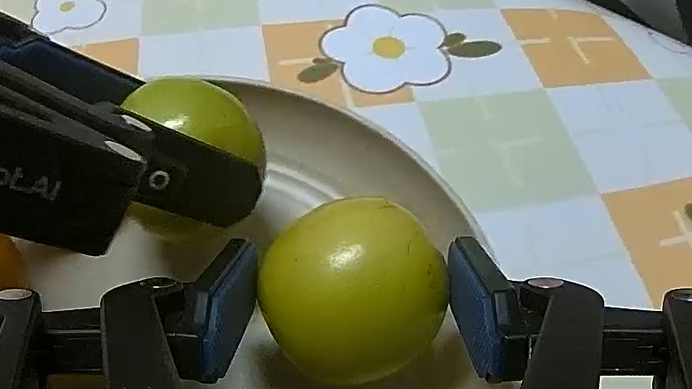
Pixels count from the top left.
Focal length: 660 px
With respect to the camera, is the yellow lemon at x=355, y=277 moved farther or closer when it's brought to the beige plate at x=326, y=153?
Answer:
farther
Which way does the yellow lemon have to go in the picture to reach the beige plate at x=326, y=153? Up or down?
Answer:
up
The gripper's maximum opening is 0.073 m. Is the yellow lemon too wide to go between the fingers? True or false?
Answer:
false
